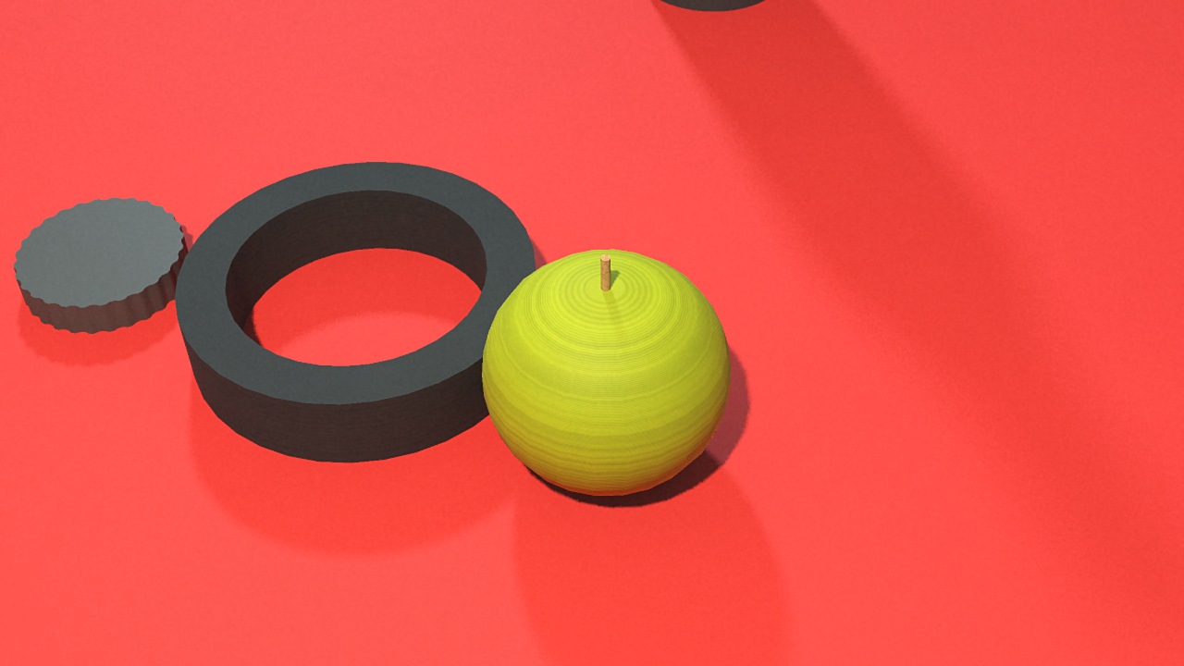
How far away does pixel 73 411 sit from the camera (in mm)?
422

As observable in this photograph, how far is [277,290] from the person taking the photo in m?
0.457

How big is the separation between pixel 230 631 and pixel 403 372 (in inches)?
3.20

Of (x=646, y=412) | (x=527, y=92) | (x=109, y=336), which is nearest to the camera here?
(x=646, y=412)

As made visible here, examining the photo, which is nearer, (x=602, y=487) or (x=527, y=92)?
(x=602, y=487)

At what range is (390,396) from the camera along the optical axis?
39.1 cm

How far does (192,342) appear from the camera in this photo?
40.7 cm

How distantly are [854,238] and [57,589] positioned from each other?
260mm

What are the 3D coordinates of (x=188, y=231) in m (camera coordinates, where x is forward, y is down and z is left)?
(0.478, -0.033, 0.132)

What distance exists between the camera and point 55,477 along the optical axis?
1.326 ft

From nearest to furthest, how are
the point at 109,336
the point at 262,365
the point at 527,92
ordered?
the point at 262,365
the point at 109,336
the point at 527,92

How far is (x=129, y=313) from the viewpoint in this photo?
443 millimetres

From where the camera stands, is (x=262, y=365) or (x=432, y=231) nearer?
(x=262, y=365)

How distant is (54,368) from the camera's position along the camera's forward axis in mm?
434

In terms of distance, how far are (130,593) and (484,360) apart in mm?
109

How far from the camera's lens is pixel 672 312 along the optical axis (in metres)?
0.366

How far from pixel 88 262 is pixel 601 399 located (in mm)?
188

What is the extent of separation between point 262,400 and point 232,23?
0.225 metres

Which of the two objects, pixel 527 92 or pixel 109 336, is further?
pixel 527 92

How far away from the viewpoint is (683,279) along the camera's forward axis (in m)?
0.380

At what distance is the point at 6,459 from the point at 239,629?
9.4cm

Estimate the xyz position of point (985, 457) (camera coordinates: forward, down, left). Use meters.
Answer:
(0.405, 0.034, -0.109)

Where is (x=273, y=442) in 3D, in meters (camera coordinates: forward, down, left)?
(0.407, 0.031, 0.089)
